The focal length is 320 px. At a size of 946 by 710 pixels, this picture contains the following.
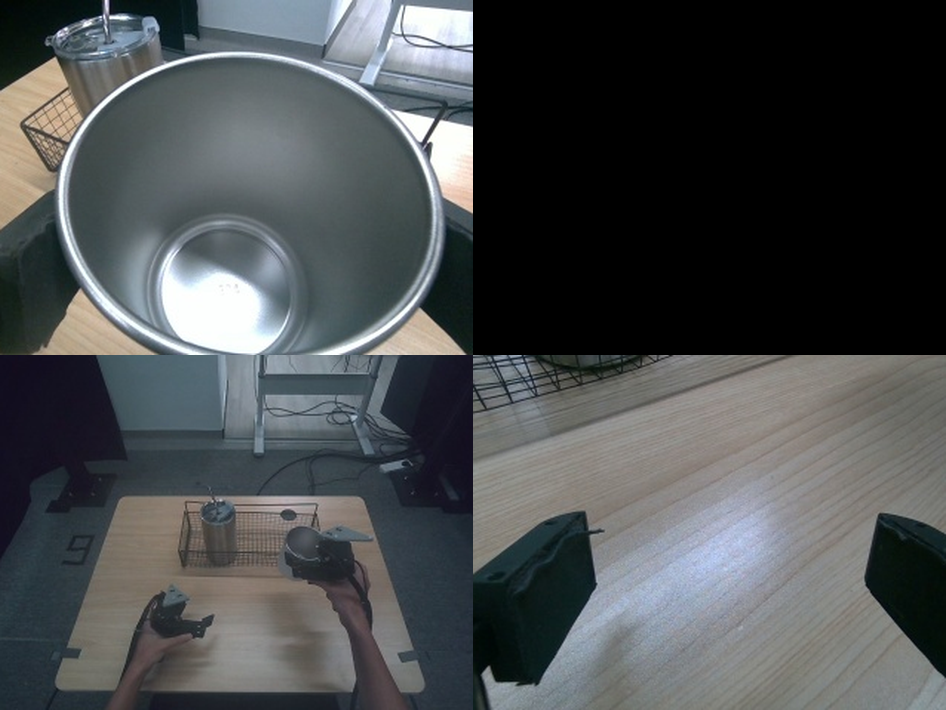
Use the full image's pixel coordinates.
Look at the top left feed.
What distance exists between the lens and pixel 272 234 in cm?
11.6

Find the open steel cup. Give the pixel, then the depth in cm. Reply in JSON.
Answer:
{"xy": [250, 215], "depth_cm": 11.7}

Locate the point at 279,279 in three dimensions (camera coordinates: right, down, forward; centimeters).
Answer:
(1.4, 3.4, 10.8)

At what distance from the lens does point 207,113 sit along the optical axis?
0.320ft

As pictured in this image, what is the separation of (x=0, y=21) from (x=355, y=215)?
1.09 m

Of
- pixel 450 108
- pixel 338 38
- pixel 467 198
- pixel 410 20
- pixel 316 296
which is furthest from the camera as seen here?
pixel 410 20

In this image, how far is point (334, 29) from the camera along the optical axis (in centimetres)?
183.4

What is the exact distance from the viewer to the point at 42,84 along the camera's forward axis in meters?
0.52

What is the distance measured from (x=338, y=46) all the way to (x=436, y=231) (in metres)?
1.99

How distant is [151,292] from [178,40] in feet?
4.89

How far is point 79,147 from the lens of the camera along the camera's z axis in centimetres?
6.9

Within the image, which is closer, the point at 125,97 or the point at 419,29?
the point at 125,97

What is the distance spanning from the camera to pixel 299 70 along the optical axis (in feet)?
0.30

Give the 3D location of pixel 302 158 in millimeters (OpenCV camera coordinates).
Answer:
(20, -6, 100)

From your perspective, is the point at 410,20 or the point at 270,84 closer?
the point at 270,84

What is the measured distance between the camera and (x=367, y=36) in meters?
1.92

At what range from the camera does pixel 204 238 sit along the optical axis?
117 mm

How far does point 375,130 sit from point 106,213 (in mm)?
72
